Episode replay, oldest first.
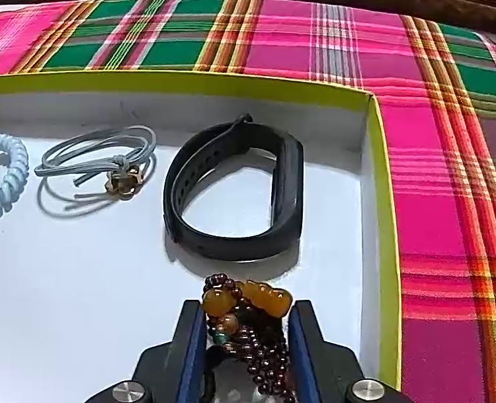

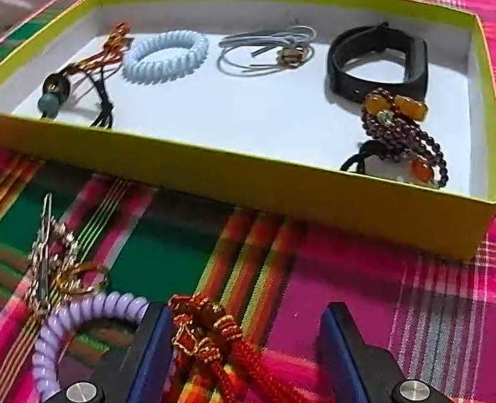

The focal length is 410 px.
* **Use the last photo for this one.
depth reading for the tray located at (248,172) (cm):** 14.2
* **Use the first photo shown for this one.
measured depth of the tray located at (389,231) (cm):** 12.3
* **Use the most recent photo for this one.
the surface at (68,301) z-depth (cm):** 14.1
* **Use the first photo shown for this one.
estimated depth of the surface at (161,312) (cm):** 13.7
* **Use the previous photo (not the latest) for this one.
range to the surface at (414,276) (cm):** 14.6
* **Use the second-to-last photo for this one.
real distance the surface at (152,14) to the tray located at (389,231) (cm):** 25.9
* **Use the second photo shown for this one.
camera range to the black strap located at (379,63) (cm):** 21.7
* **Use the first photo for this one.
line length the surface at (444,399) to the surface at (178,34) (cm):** 26.5
